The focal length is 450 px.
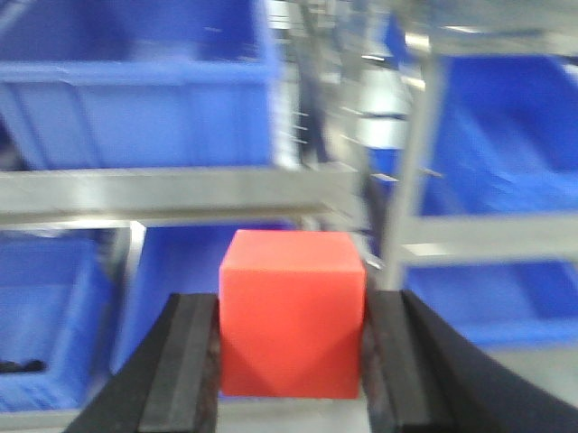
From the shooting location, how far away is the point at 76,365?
2.922ft

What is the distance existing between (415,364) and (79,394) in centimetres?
100.9

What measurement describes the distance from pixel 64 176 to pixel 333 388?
61.2 centimetres

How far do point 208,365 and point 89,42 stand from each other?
0.672 meters

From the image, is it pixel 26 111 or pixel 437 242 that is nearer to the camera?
pixel 26 111

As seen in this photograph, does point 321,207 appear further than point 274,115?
Yes

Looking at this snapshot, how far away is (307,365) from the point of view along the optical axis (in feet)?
0.367

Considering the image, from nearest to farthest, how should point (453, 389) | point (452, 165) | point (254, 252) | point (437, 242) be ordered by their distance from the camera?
1. point (453, 389)
2. point (254, 252)
3. point (437, 242)
4. point (452, 165)

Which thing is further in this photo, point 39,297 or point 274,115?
point 39,297

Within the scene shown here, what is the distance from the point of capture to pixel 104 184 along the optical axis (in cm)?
64.7

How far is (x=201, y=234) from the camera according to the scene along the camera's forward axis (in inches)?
50.09

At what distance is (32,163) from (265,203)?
0.334 meters

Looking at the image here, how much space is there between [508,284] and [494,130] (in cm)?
39.8

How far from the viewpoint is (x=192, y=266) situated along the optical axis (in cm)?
120.9

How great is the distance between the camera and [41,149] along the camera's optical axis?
2.006ft

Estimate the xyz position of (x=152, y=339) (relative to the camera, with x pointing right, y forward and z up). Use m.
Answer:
(-0.028, 0.094, -0.029)

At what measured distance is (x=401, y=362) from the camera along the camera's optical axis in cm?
8.9

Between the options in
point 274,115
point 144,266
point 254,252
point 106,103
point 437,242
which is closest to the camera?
point 254,252

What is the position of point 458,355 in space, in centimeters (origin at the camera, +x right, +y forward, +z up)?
(3.1, 8.3, -2.9)

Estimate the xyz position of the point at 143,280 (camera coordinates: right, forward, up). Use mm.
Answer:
(-337, 1046, -185)

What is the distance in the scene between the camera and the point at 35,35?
2.313 feet

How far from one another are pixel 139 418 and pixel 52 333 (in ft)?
3.660

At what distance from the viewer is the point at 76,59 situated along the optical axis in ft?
2.316
